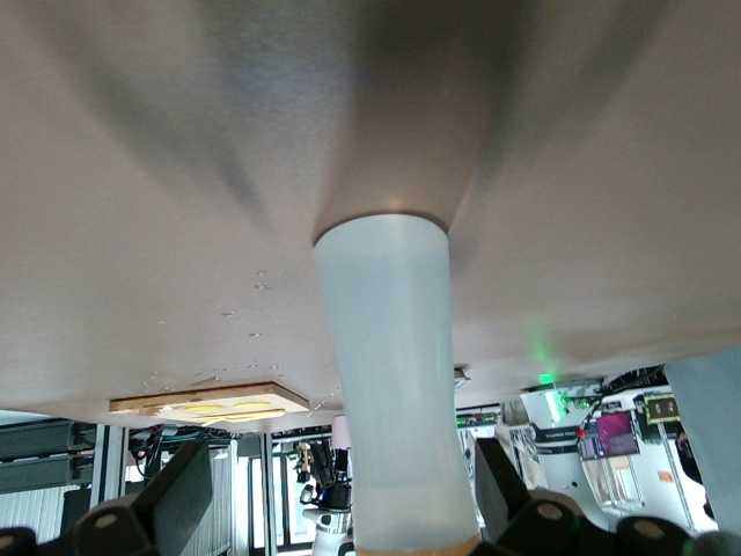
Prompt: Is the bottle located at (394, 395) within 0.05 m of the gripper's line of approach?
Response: Yes

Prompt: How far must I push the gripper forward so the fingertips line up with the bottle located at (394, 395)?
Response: 2.7 cm

